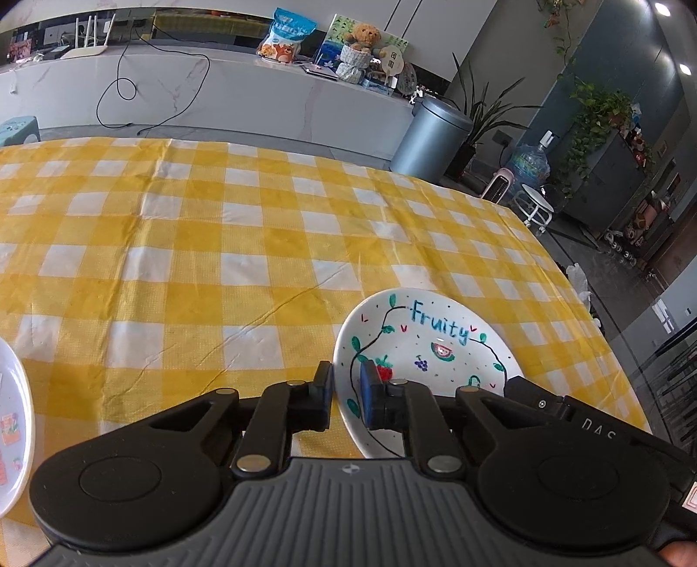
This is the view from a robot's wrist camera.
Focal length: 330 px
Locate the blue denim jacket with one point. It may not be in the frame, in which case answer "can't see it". can't see it
Check whether the camera can see a yellow-checked tablecloth. Answer yes or no. yes
Depth reading at the spot at (327, 185)? That's 30.1 centimetres.
